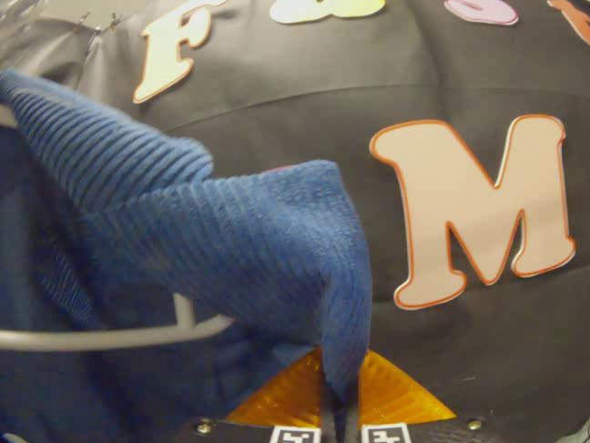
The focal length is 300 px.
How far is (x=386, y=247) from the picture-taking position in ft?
1.29

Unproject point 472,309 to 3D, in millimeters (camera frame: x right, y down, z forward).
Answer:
(263, 153, 364)

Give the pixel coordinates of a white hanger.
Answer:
(71, 337)

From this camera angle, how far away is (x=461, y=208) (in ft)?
1.18

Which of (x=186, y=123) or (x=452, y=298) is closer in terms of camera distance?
(x=452, y=298)

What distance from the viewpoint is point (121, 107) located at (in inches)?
21.58

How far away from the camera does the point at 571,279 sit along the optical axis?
31.5 centimetres

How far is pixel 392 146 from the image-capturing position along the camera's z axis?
0.37m

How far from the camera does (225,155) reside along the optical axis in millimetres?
461

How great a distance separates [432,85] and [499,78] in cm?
13.8

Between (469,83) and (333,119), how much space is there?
0.24 m

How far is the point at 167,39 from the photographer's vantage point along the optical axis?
50.9 centimetres

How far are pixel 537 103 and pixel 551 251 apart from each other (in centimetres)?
29.4

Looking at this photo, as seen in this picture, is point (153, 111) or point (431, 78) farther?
point (153, 111)

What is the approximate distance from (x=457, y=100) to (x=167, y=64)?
0.58m

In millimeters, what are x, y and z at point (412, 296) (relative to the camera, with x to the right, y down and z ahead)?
(168, 124, 384)

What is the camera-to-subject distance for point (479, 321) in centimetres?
36.0
